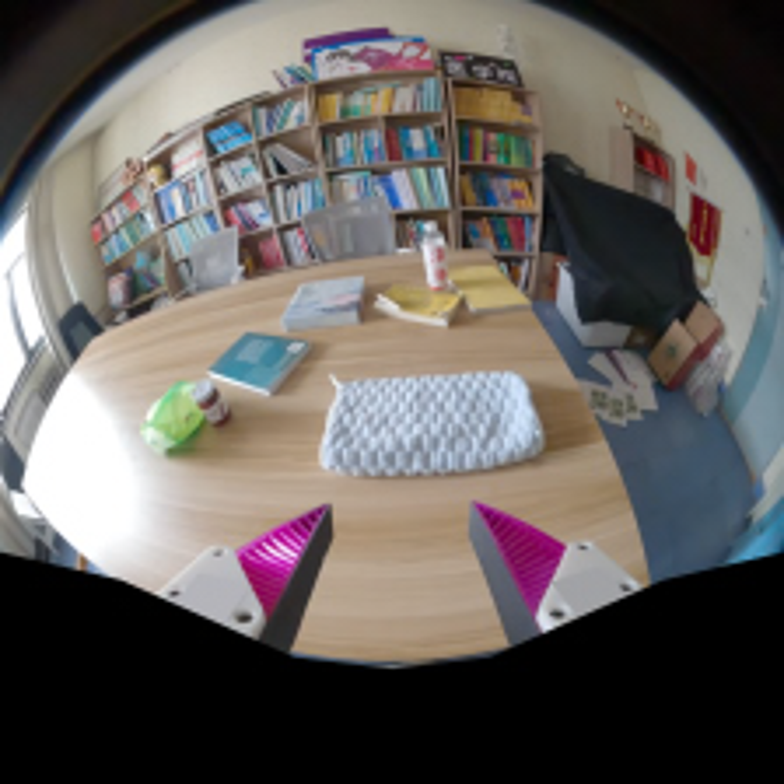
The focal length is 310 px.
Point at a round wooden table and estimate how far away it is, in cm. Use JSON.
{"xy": [211, 491], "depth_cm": 46.7}
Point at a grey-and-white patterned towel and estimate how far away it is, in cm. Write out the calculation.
Position in the image: (432, 425)
Endpoints: (325, 430), (538, 419)
Span in the image = sqrt((538 - 325)^2 + (430 - 419)^2) = 213 px
Physical span: about 34.5 cm
Depth = focal length * physical span / span in the image = 310 * 34.5 / 213 = 50.2 cm
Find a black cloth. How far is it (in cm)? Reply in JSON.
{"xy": [614, 253], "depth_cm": 136.5}
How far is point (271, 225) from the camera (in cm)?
181.0
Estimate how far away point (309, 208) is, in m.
1.75
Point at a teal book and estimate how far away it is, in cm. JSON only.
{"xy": [257, 362], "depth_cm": 69.2}
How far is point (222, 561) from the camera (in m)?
0.09
